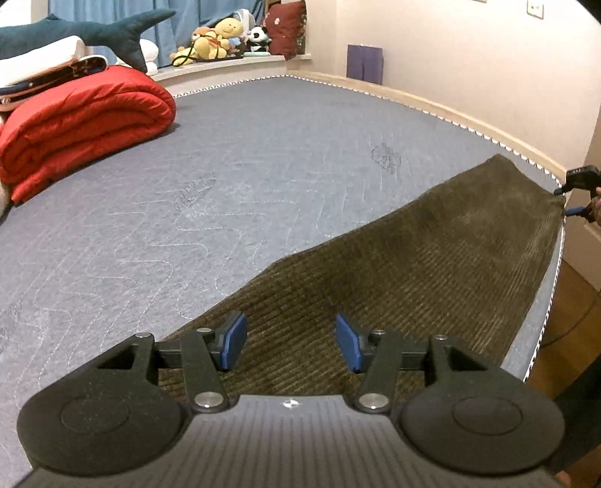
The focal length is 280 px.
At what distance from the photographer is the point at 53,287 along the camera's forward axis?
29.3 centimetres

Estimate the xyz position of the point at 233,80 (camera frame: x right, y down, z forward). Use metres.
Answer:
(-0.314, -0.912, 1.275)

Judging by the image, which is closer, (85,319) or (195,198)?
(85,319)

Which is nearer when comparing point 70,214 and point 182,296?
point 182,296

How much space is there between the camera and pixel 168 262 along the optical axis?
333mm

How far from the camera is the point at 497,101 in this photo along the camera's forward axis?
3.065ft

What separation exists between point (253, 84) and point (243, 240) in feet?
4.04

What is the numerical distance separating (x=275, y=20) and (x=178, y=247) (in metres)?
1.63

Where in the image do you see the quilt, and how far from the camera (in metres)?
[82,123], 0.509 metres

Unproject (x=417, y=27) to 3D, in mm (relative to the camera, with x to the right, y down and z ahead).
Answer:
(660, -1205, 1031)

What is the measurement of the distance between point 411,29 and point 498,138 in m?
0.87

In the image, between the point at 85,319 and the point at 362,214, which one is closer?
the point at 85,319

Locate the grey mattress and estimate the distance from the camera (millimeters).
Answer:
(233, 157), 562 millimeters

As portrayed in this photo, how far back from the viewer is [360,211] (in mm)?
413

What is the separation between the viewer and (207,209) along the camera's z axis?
42.1 cm

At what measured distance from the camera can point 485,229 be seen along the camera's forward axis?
1.141 ft

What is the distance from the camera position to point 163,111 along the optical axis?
2.164 feet

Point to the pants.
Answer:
(394, 270)

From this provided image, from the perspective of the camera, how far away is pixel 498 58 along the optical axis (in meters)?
0.81

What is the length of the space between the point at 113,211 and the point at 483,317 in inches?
22.33
